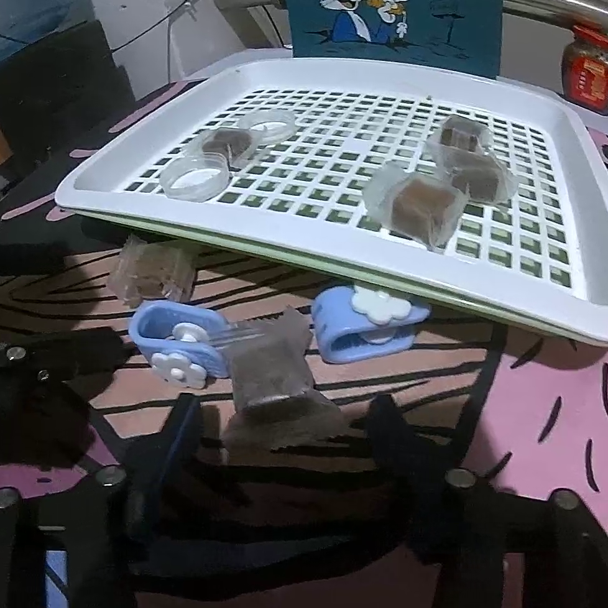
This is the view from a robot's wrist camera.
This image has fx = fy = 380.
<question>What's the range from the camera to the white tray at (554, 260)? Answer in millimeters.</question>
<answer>Close to 148mm.</answer>
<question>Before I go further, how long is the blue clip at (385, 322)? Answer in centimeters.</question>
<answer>4.2cm.</answer>
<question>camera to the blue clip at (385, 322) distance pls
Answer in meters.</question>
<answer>The camera is 0.125m from the blue clip at (385, 322).</answer>
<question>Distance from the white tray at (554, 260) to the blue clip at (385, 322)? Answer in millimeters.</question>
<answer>They're about 102mm apart.</answer>
